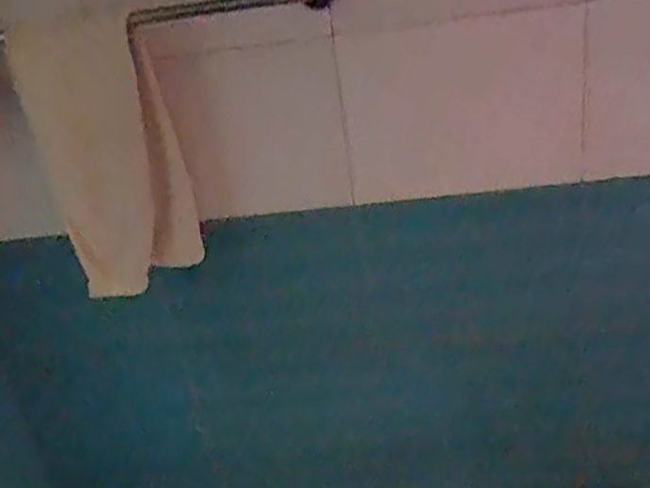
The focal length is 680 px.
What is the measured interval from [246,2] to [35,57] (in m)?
0.290

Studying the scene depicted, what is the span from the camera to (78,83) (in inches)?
34.71

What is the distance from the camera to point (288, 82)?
100.6cm

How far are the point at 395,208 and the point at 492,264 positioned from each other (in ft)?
0.548

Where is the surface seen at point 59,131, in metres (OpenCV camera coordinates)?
(-0.353, -0.150, 0.904)

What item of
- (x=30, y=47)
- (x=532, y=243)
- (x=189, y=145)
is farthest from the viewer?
(x=189, y=145)

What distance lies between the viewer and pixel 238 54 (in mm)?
1009

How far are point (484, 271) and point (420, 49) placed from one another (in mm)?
384

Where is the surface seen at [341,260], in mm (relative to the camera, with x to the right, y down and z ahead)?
(26, 26, 1037)

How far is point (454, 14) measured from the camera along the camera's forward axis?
927 millimetres

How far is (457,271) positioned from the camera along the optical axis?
3.390 feet

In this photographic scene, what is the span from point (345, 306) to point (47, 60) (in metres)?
0.555

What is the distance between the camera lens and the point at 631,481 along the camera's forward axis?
1.139 metres

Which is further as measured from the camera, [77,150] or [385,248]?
[385,248]

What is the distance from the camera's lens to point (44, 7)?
0.842 meters

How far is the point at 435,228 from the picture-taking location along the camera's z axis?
998mm

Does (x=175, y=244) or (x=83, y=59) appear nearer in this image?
(x=83, y=59)

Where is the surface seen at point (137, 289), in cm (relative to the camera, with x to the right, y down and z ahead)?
(-27.6, 6.7, 100.1)

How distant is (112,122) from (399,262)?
1.497ft

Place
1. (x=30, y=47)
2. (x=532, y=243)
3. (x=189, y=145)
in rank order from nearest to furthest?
(x=30, y=47) < (x=532, y=243) < (x=189, y=145)

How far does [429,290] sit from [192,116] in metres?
0.474

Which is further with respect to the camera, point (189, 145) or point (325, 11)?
point (189, 145)

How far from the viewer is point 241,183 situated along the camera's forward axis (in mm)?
1163
